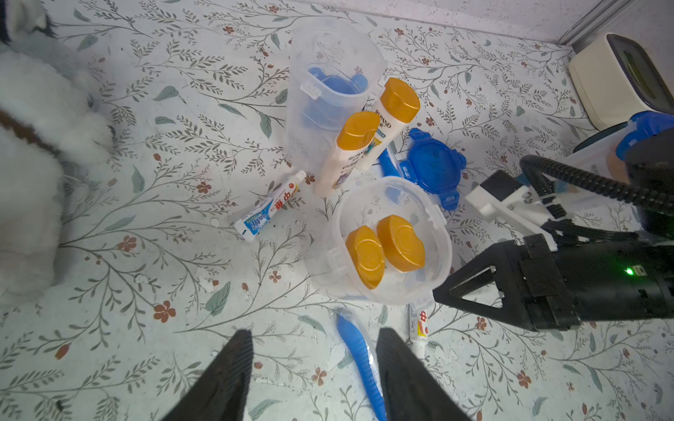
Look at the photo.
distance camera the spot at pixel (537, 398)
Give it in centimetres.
Approx. 27.7 cm

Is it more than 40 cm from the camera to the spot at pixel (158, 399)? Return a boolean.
False

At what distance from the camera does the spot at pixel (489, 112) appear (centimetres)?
Approx. 42.3 cm

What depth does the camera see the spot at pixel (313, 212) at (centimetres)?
Approx. 29.3 cm

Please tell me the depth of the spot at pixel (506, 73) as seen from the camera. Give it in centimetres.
Approx. 47.2 cm

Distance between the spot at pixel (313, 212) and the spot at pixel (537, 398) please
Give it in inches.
Approx. 13.2 in

